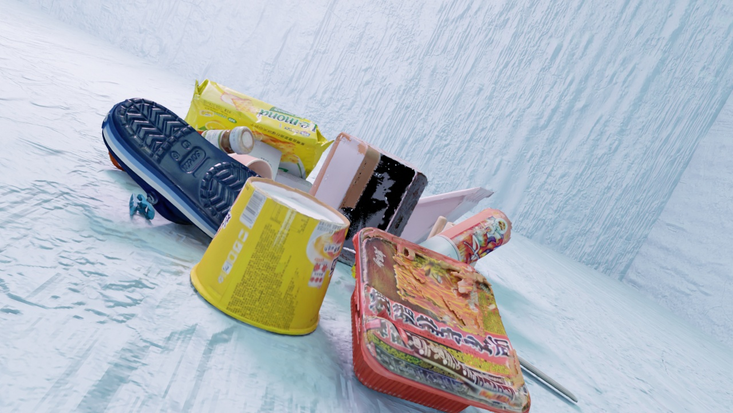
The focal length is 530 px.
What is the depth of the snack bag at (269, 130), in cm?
89.2
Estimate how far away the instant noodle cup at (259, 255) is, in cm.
51.6
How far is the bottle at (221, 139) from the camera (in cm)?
67.7
